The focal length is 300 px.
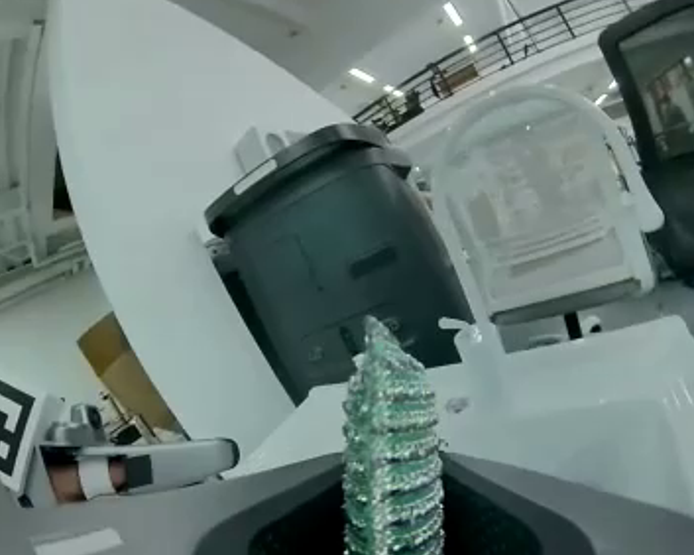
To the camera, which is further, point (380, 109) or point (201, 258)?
point (380, 109)

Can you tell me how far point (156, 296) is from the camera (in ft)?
2.232

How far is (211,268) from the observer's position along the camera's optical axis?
79.8 cm

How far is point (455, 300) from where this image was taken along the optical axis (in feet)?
2.313

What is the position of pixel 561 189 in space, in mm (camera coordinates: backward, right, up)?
(-601, 513, 230)

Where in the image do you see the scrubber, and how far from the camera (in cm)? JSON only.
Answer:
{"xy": [392, 504], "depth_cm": 6.3}

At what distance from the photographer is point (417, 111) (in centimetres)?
527.4

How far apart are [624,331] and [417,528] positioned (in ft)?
1.322

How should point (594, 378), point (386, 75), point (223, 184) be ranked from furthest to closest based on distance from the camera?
point (386, 75) > point (223, 184) > point (594, 378)

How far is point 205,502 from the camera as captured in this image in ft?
0.214

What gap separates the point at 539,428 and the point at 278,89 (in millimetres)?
3209

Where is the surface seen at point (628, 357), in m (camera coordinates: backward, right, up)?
(-0.252, 0.337, -0.091)

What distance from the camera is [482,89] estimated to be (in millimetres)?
4467

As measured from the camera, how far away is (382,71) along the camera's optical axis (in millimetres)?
5307

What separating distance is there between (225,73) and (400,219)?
247.0 centimetres

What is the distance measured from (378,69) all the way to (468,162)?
19.819ft

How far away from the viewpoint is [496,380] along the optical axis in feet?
1.035

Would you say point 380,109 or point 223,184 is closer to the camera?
point 223,184
